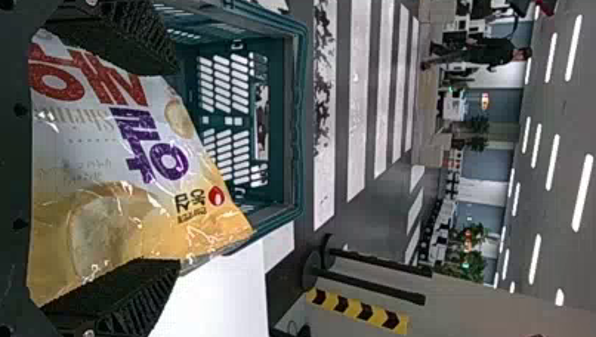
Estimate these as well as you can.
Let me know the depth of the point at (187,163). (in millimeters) In camera coordinates, the point at (187,163) has a depth of 223 mm.
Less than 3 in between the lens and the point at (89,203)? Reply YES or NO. NO
